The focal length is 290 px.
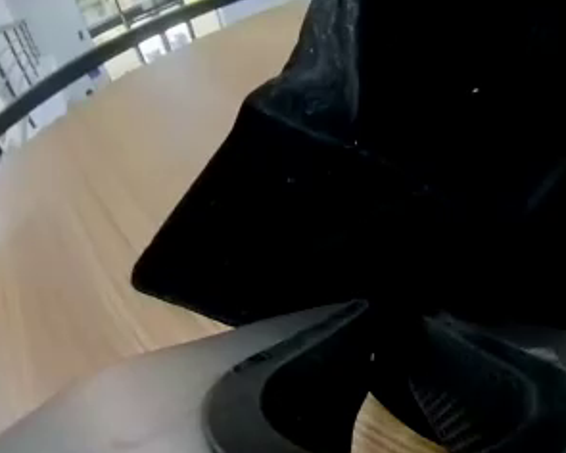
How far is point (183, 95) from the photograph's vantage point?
0.291 metres

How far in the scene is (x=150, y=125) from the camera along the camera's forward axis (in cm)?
26.9

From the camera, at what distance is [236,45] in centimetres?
35.1

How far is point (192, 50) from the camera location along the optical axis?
1.231ft

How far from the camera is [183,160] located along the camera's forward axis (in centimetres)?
22.2

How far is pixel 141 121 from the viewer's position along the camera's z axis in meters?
0.278
